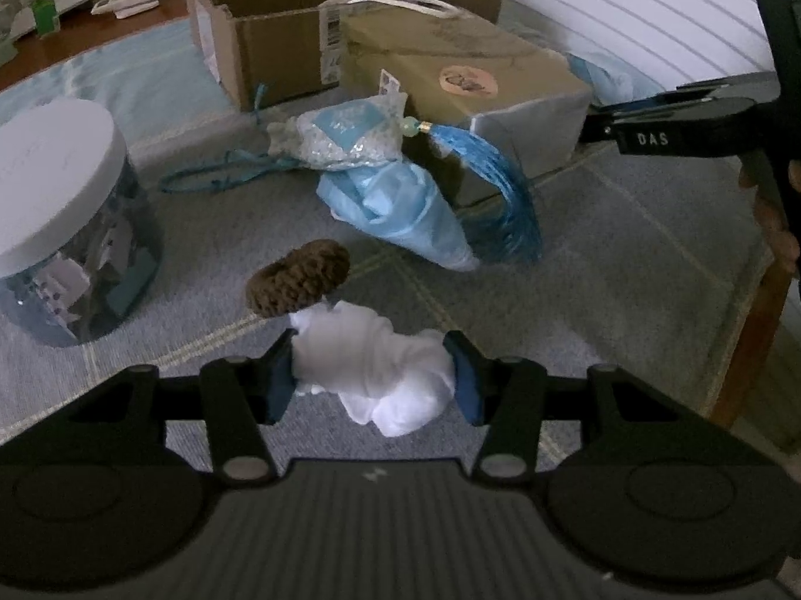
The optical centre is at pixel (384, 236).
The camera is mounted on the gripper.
**Question:** quick one: x, y, z of the white jar lid from the camera in cm? axes x right, y down, z forward.
**Answer:** [-13.4, -1.4, 12.5]

**Question:** x, y, z in cm of the dark brown scrunchie relative to the camera (x right, y down, z forward)?
**Answer:** [-2.9, 1.7, 14.4]

